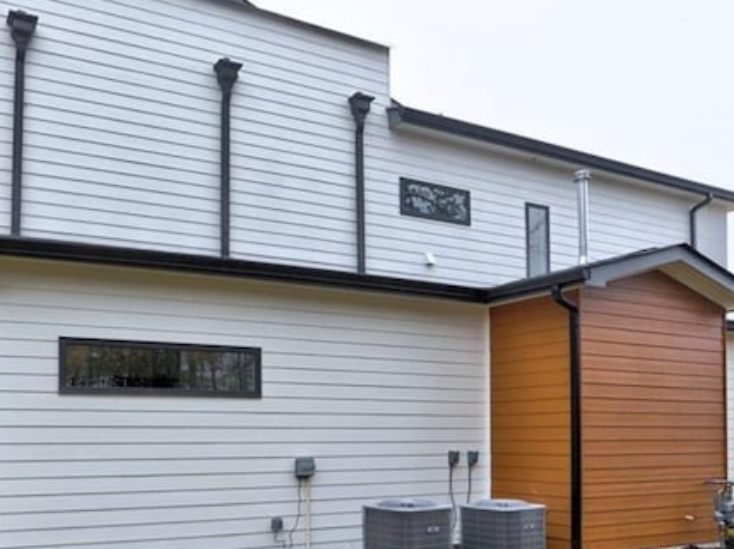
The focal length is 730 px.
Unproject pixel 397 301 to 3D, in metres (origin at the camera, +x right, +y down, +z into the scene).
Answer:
(0.31, 0.29, 7.59)

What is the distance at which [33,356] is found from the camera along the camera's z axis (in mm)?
5481

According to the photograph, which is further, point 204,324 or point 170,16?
point 170,16

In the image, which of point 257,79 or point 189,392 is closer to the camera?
point 189,392

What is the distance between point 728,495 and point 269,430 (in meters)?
4.98

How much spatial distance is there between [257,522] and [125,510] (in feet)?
4.00

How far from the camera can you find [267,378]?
6615mm

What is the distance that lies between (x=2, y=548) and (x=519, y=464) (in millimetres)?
4951

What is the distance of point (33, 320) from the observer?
5.53 meters

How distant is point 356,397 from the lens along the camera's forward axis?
7.14 meters

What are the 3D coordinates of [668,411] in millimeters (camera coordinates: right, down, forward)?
(3158, 1449, 7787)

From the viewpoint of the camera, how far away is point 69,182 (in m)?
6.70

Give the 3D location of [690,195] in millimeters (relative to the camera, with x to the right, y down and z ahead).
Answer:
(5050, -1214, 11858)

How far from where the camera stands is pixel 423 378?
7639 millimetres

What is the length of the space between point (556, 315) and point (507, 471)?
175cm

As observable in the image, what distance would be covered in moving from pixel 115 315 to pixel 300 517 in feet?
8.28

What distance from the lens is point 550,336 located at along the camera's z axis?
7.45 m

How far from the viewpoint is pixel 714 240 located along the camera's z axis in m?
12.4

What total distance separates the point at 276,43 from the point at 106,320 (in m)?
4.01

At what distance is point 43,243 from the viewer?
540 centimetres
